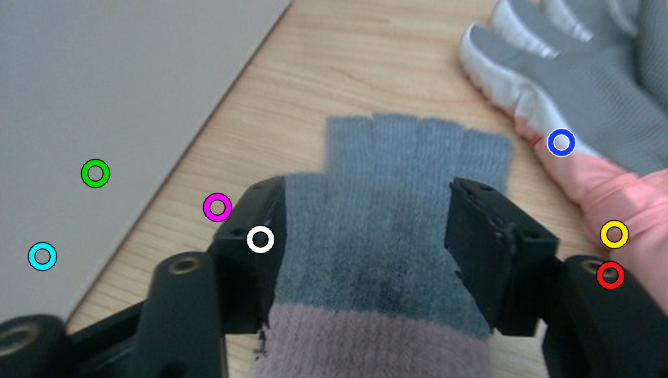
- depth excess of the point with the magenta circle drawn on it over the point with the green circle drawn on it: 3.2 cm
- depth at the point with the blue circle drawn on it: 14.6 cm
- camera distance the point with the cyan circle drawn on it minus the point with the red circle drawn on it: 6.6 cm
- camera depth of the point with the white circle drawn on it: 7.2 cm
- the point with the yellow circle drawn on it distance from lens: 12.8 cm
